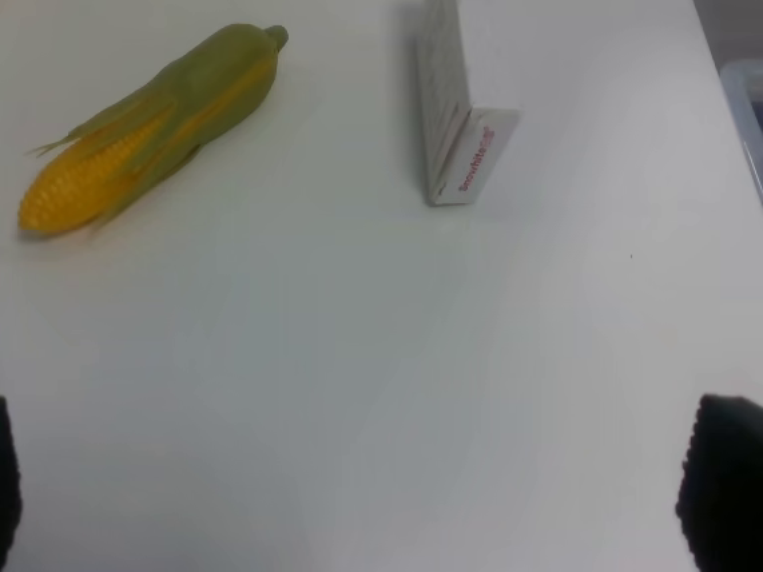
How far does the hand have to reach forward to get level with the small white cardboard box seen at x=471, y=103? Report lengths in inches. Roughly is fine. 12 inches.
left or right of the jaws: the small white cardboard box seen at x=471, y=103 Right.
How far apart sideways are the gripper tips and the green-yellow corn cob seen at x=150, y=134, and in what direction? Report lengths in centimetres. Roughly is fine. 10 centimetres to the left.
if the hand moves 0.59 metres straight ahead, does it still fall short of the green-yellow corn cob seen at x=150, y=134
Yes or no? No.
